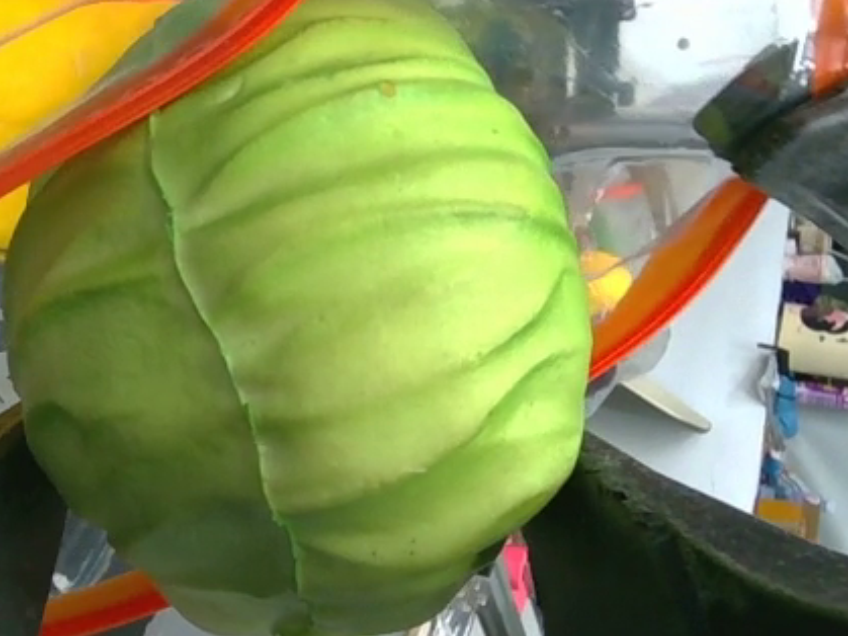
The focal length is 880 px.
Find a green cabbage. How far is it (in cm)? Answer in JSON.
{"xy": [296, 304], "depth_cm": 9.1}
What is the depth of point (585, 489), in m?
0.109
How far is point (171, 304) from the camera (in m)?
0.095
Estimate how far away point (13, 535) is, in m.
0.119
